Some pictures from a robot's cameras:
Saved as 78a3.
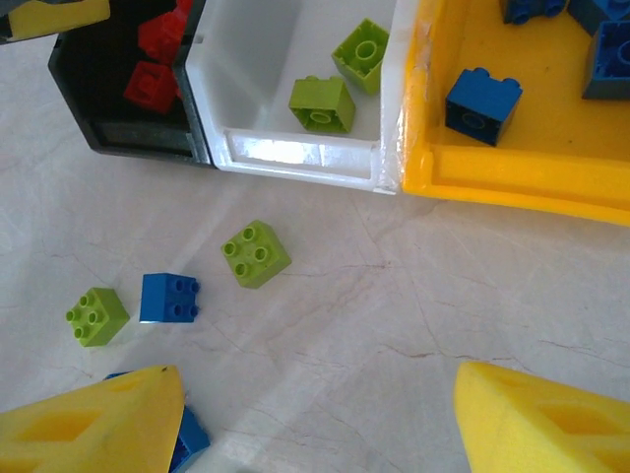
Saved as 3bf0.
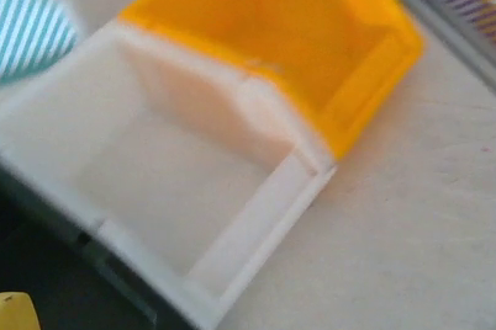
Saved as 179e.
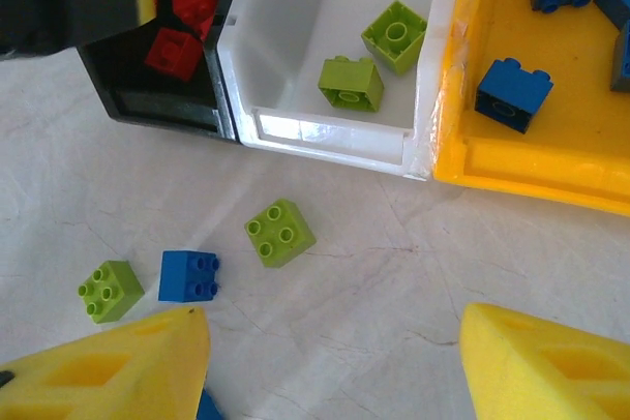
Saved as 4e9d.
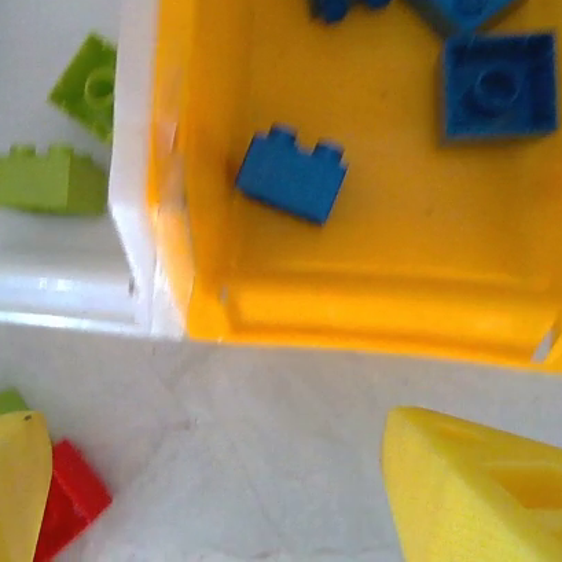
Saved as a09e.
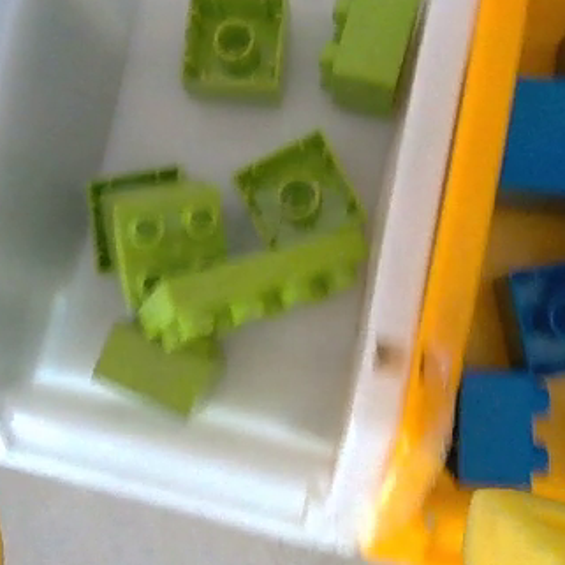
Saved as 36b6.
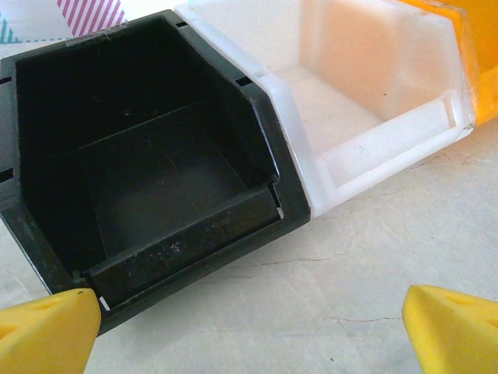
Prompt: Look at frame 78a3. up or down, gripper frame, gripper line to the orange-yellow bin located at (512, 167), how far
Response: 2.4 cm up.

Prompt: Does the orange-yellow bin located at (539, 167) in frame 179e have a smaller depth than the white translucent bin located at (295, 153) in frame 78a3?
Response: Yes.

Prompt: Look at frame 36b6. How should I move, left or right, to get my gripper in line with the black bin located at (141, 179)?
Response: Left.

